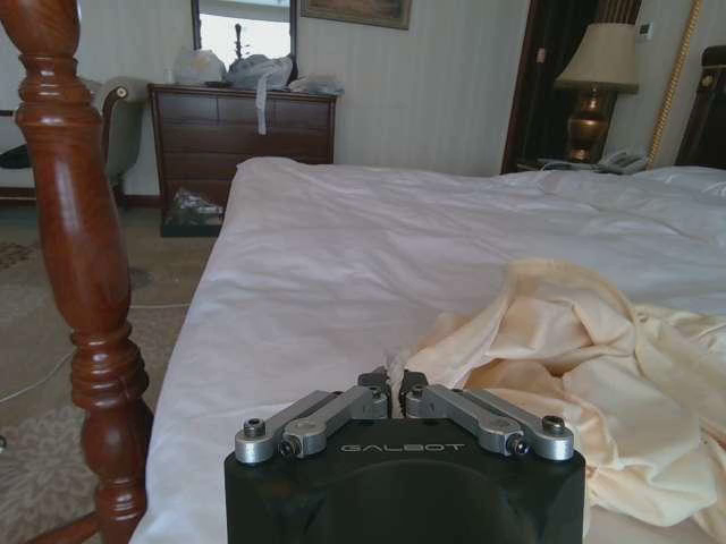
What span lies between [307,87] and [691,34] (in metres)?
2.158

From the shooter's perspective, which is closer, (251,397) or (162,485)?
(162,485)

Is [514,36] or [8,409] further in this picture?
[514,36]

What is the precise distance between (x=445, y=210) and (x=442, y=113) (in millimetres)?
2866

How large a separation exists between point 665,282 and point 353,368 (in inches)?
24.40

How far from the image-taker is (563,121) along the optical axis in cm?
368.2

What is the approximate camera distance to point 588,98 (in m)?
2.541

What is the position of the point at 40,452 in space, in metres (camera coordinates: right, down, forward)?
(-0.805, 0.435, 1.097)

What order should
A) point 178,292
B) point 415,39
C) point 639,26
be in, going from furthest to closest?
point 415,39 > point 639,26 > point 178,292

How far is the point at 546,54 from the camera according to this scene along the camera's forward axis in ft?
11.601

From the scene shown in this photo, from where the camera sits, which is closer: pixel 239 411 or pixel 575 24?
pixel 239 411

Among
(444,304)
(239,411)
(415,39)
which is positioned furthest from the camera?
(415,39)

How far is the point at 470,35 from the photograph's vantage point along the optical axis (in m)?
3.514

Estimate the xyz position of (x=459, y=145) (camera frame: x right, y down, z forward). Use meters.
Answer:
(0.815, -1.136, 3.833)

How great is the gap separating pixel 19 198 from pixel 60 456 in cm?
212.8

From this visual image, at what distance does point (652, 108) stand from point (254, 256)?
102.23 inches

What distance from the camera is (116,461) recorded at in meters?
0.667

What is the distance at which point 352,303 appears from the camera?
570 mm

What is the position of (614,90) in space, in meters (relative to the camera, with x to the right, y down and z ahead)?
(1.375, -1.037, 2.445)

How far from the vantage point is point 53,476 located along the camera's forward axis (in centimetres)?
103.0

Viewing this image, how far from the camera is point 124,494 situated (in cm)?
69.7

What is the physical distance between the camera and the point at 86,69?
3.036 metres

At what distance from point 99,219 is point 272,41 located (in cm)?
310.0
